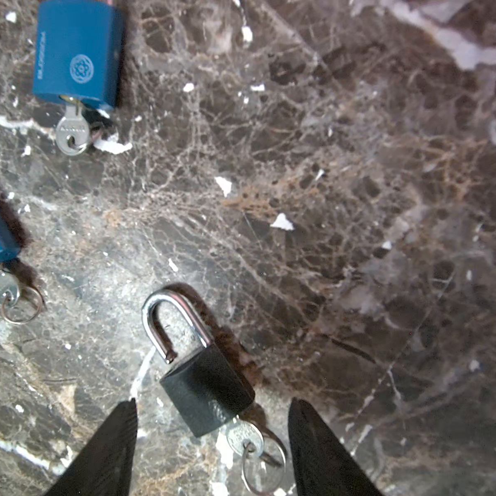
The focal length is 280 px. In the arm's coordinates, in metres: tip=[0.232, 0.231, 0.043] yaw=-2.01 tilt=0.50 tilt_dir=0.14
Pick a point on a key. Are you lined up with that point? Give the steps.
Key: pixel (242, 436)
Going straight down, the gripper lands at: (220, 387)
Offset right in the picture ~ 0.007 m
Offset up in the picture ~ -0.027 m
Picture right, in the arm's axes = (cos(yaw), sin(yaw)) = (cos(-2.01), sin(-2.01)) = (-0.425, -0.905)
Picture up, in the arm's axes = (-sin(yaw), cos(yaw)) = (0.905, -0.425)
Move = offset right * picture right + offset up * picture up = 0.007 * (-0.425, -0.905) + (-0.027) * (0.905, -0.425) = (-0.027, 0.005) m
Goal = tip + move = (0.232, 0.231) + (-0.027, 0.005) = (0.205, 0.236) m
Length of the move = sqrt((-0.027)**2 + 0.005**2) = 0.027 m
Lined up (within 0.02 m)? 0.027 >= 0.02, so no
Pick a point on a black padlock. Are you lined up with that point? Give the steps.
Black padlock: pixel (203, 395)
Going straight down, the gripper lands at: (220, 387)
Offset right in the picture ~ -0.007 m
Offset up in the picture ~ -0.004 m
Picture right, in the arm's axes = (cos(yaw), sin(yaw)) = (cos(-2.01), sin(-2.01)) = (-0.425, -0.905)
Picture up, in the arm's axes = (-sin(yaw), cos(yaw)) = (0.905, -0.425)
Move = offset right * picture right + offset up * picture up = -0.007 * (-0.425, -0.905) + (-0.004) * (0.905, -0.425) = (-0.001, 0.008) m
Goal = tip + move = (0.232, 0.231) + (-0.001, 0.008) = (0.231, 0.239) m
Length of the move = sqrt((-0.001)**2 + 0.008**2) = 0.008 m
Lined up (within 0.02 m)? 0.008 < 0.02, so yes
